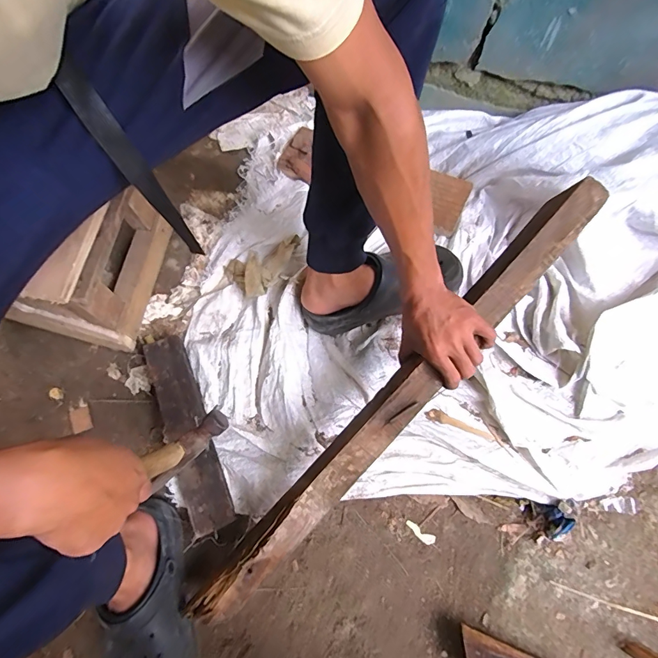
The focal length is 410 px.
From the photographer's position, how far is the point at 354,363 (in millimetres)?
695

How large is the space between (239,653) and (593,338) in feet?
2.27

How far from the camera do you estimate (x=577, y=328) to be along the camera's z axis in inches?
26.03

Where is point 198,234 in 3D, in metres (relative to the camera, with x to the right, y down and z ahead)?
(-0.252, -0.182, 0.789)

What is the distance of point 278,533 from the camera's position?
0.52m

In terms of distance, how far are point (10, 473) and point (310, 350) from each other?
1.630ft

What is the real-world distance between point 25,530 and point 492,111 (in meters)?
0.91

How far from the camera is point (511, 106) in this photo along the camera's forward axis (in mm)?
777

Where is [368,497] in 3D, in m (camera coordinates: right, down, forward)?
(0.062, 0.264, 0.640)

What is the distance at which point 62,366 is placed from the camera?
2.348 ft

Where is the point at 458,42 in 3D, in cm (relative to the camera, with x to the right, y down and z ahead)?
(22.4, -49.6, 70.8)

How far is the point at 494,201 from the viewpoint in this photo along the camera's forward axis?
0.78 meters

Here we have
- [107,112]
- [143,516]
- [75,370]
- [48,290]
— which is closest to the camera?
[107,112]

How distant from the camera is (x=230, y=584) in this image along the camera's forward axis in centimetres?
51.9

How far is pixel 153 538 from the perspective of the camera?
594mm

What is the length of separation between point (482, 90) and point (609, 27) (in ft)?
0.66

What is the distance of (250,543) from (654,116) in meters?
0.88

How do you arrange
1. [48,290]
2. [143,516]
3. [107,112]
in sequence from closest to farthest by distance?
[107,112]
[48,290]
[143,516]

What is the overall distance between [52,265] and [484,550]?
2.339 feet

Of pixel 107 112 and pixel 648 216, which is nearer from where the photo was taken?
pixel 107 112

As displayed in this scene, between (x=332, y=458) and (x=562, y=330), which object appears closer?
(x=332, y=458)

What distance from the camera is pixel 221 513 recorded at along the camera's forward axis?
1.955 ft

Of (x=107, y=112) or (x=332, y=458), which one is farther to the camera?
(x=332, y=458)
